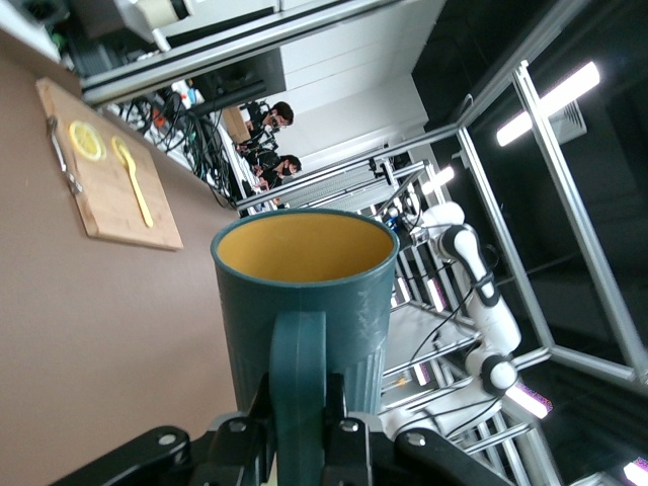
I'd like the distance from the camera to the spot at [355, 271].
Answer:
about 19.2 centimetres
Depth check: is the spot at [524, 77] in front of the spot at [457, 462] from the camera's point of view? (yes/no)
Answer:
no
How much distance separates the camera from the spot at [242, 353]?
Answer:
about 14.9 centimetres
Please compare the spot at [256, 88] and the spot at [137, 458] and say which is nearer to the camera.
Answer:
the spot at [137, 458]
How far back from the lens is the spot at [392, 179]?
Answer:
about 202.3 centimetres
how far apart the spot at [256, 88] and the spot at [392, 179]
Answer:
about 90.7 centimetres
